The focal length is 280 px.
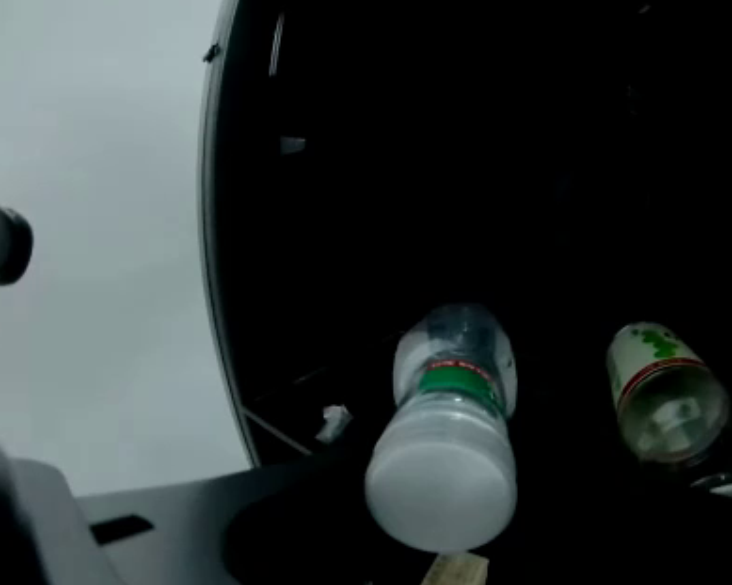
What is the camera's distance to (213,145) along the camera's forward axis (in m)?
0.188

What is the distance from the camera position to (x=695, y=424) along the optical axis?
0.223 feet

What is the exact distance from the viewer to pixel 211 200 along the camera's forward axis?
196 mm

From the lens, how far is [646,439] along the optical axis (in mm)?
86

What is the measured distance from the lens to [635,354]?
0.118 meters

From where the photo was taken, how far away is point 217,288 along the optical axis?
0.686 ft
